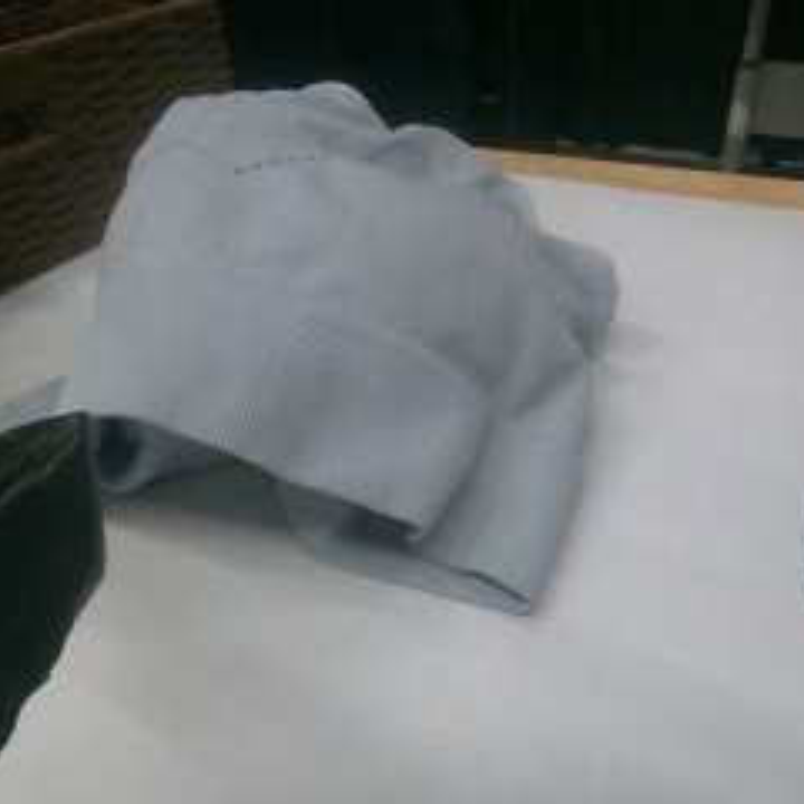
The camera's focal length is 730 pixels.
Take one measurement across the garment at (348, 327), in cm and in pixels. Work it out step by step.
Physical size ≈ 17.3 cm
Edges: (103, 248), (591, 406)
Apparent size = √((591 - 103)² + (406 - 248)²) = 513 px
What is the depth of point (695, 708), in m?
0.18
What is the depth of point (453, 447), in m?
0.21
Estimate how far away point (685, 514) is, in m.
0.23
